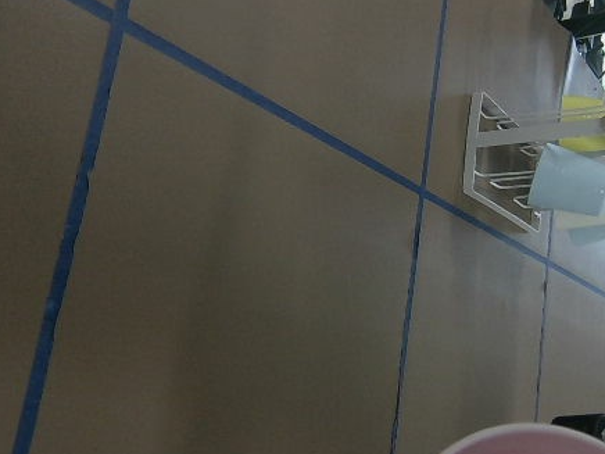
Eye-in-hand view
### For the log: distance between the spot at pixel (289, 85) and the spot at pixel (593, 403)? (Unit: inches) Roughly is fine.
38

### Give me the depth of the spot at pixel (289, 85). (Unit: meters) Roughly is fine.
0.55

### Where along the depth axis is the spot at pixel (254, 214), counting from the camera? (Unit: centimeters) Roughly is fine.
51

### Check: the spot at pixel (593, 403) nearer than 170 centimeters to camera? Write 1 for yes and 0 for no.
1

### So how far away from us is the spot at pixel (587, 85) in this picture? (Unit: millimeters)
1179

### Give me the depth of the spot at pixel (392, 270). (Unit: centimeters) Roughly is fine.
66

